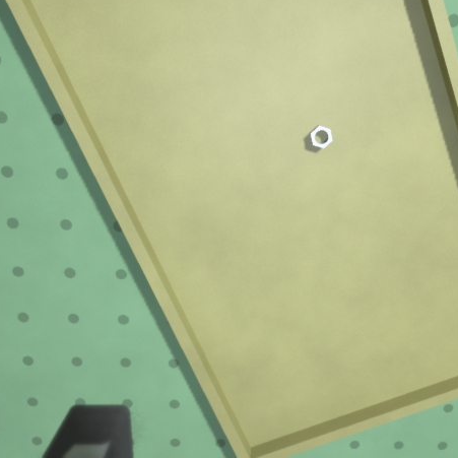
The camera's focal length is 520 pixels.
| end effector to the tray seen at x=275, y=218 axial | 186mm |
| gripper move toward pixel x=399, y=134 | 55mm right, 24mm up, 187mm forward |
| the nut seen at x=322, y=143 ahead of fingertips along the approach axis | 183mm |
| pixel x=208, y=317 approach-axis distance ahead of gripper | 186mm |
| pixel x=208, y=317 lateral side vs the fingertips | left |
